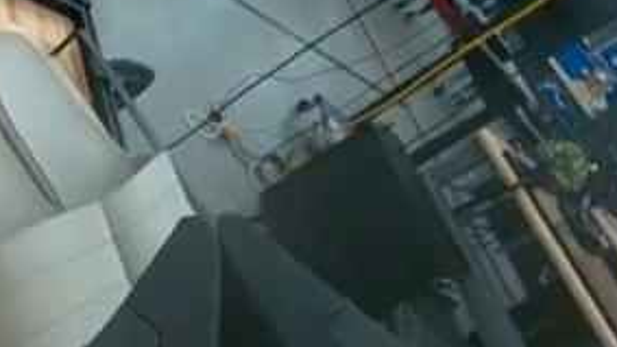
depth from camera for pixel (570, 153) 2.70 metres.
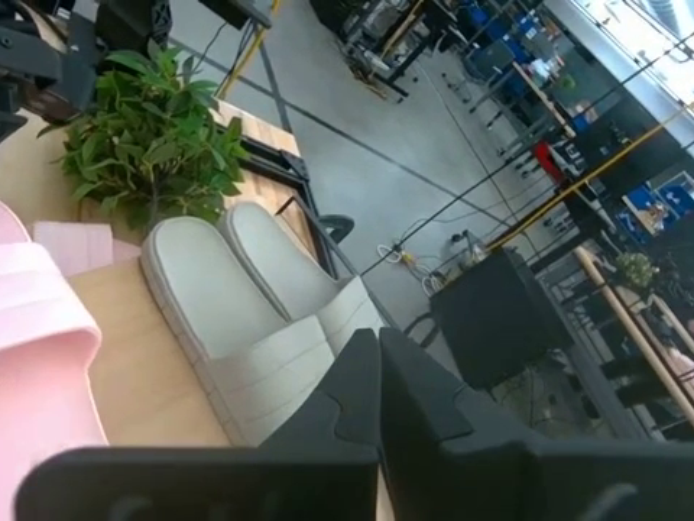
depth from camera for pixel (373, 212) 2.97 metres.
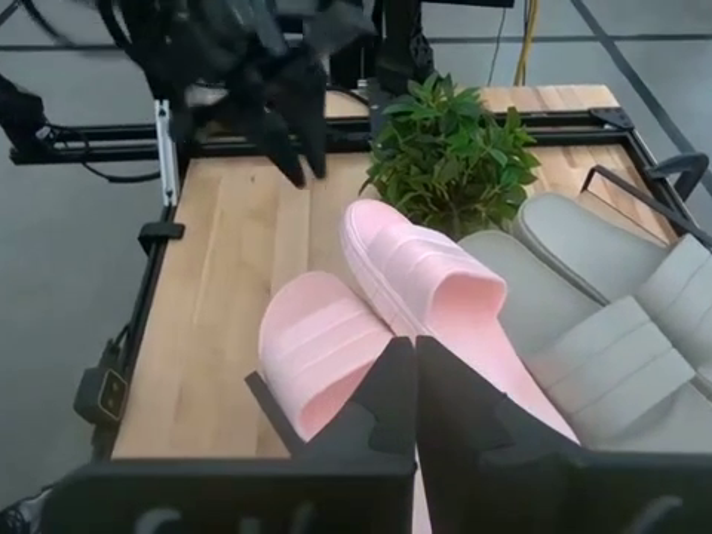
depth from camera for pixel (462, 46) 2.51 metres.
